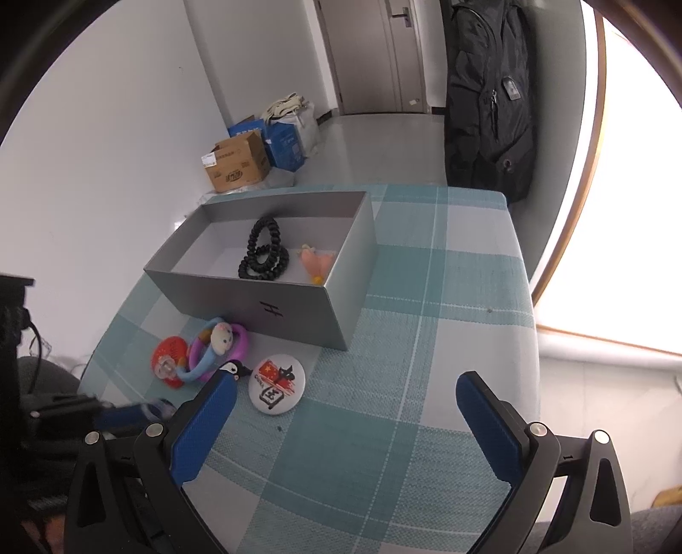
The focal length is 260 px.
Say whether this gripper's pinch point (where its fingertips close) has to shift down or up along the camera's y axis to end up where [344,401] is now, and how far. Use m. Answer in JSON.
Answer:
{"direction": "down", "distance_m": 0.027}

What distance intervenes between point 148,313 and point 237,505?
22.8cm

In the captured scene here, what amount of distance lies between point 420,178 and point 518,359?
1155 mm

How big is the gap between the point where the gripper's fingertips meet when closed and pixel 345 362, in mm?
37

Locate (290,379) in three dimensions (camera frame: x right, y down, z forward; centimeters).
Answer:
(-3.6, 5.2, 15.6)

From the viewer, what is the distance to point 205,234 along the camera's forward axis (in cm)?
24.5

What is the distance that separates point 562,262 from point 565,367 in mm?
372

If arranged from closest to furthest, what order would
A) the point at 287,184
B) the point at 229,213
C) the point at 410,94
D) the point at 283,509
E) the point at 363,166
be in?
the point at 283,509 → the point at 229,213 → the point at 287,184 → the point at 363,166 → the point at 410,94

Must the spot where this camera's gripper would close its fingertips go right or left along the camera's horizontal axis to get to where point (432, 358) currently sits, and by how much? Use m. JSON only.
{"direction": "right", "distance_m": 0.052}

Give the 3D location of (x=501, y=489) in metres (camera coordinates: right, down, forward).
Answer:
(0.083, 0.104, 0.095)

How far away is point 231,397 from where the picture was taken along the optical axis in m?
0.10

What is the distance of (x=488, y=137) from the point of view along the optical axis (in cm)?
32.0

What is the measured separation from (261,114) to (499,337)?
5.860 ft

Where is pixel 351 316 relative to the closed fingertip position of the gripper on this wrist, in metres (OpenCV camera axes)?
(0.001, -0.024, 0.040)

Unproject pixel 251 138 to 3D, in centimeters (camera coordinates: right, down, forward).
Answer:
(-42.8, -70.0, 95.9)

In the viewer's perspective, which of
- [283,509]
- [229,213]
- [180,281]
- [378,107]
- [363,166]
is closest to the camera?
[283,509]

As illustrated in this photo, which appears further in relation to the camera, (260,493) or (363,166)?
(363,166)

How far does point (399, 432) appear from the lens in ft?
0.43

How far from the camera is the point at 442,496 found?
0.335 feet

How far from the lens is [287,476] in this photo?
0.12 metres

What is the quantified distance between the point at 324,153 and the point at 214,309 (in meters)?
1.60

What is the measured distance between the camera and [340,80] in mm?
1837

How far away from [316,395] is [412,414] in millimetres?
59

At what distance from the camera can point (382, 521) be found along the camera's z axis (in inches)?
3.90

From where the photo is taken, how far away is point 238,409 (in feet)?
0.51

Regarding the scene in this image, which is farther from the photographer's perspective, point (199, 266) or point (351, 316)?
point (199, 266)

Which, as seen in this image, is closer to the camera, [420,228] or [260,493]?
[260,493]
